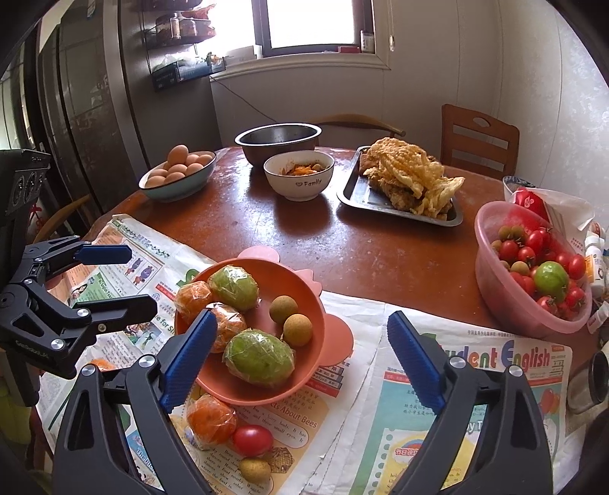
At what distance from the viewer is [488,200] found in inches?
14.43

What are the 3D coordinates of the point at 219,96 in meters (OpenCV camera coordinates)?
(-0.439, -0.831, 0.996)

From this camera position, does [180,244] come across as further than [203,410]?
Yes

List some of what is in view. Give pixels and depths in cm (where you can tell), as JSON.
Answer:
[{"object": "longan", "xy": [254, 468]}, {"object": "orange plate", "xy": [293, 276], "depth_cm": 23.0}, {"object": "white food bowl", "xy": [300, 186], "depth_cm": 33.4}, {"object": "red tomato", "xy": [252, 439], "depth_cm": 12.2}]

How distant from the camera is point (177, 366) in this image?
0.072m

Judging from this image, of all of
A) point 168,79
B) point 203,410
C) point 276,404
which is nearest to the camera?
point 203,410

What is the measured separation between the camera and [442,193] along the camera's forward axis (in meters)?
0.303

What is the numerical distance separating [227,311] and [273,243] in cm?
13.5

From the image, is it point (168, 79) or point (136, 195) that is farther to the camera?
point (168, 79)

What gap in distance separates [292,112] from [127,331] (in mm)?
1166

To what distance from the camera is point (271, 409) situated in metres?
0.158

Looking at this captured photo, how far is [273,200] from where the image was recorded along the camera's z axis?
389 mm

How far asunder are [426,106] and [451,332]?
1.129m

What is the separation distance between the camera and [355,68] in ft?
2.702

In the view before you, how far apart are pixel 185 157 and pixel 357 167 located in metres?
0.377

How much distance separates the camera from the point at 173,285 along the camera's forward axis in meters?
0.255

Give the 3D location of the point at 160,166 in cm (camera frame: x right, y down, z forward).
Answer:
(-34.7, -21.0, 47.1)

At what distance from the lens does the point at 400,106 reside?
0.896 metres
